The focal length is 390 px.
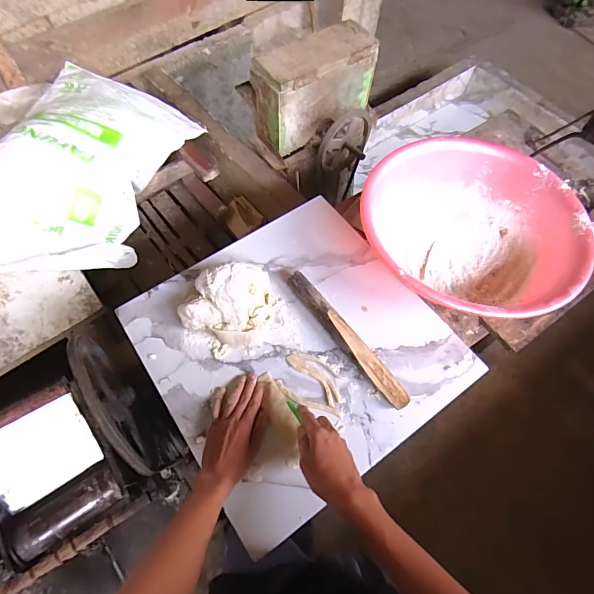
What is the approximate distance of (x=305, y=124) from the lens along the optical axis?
1.111 m

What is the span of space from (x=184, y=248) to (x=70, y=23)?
2.628 feet

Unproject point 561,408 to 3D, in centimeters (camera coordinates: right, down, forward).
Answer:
(101.3, 42.8, 148.3)

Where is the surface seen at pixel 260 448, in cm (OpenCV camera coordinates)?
(-5.8, 24.2, 61.6)

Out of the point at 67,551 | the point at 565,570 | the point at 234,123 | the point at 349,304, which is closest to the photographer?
the point at 67,551

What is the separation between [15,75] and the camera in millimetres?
1213

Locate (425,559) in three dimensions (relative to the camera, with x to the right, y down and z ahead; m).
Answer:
(0.136, 0.278, 0.410)

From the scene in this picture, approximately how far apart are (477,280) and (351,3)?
4.993 ft

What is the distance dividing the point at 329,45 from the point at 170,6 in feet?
2.536

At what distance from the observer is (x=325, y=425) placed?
1.822 feet

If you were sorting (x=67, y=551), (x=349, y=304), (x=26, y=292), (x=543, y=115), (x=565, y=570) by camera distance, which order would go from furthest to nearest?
(x=543, y=115)
(x=565, y=570)
(x=26, y=292)
(x=349, y=304)
(x=67, y=551)

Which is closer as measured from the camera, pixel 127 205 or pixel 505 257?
pixel 505 257

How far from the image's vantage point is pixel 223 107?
1723 millimetres

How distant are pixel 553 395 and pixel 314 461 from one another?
1.395 meters

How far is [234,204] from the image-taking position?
4.197ft

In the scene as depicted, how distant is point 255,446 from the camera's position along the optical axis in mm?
604

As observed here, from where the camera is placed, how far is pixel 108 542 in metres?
0.732

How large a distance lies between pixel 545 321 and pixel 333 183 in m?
0.827

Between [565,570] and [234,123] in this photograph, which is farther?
[234,123]

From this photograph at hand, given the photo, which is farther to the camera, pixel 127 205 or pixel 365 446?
pixel 127 205

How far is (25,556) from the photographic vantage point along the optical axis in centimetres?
53.5

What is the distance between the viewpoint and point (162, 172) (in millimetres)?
1188

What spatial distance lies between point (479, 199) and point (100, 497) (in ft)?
2.980
